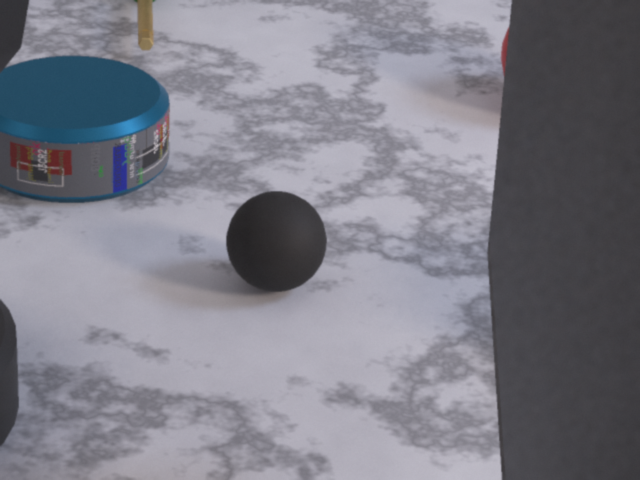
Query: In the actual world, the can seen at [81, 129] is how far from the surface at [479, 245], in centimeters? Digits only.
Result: 17.3
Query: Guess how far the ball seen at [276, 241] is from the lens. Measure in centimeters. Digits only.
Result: 77.5
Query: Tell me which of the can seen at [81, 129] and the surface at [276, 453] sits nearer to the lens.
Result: surface at [276, 453]
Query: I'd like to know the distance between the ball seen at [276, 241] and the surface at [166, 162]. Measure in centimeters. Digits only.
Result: 12.5
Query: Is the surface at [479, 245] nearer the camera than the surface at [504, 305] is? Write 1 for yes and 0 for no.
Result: 0
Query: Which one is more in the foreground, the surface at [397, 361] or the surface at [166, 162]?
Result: surface at [397, 361]
